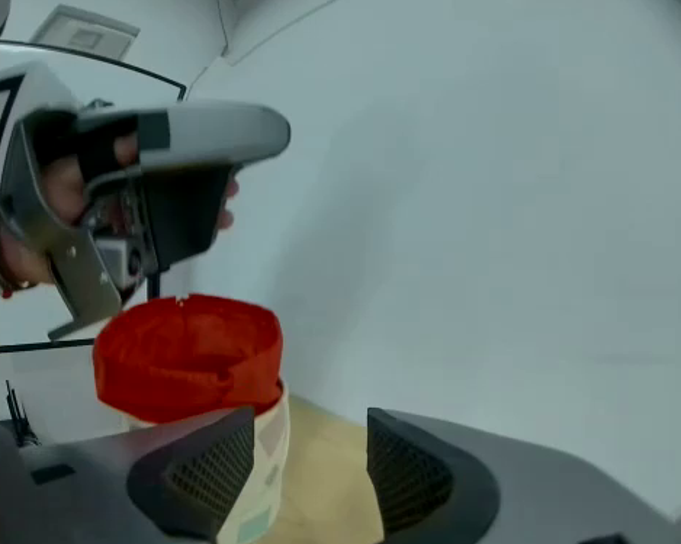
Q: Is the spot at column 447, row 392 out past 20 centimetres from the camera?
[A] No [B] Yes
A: B
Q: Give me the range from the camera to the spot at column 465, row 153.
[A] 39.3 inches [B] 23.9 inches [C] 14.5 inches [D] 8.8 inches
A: C
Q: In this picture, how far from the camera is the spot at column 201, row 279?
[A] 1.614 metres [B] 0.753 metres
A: B
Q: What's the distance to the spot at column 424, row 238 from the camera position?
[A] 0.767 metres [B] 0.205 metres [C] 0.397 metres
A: C
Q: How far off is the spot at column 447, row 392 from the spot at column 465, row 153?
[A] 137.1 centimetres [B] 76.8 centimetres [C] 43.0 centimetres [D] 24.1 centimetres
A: C
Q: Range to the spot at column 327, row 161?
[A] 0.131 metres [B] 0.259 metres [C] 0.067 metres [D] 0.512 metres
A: D
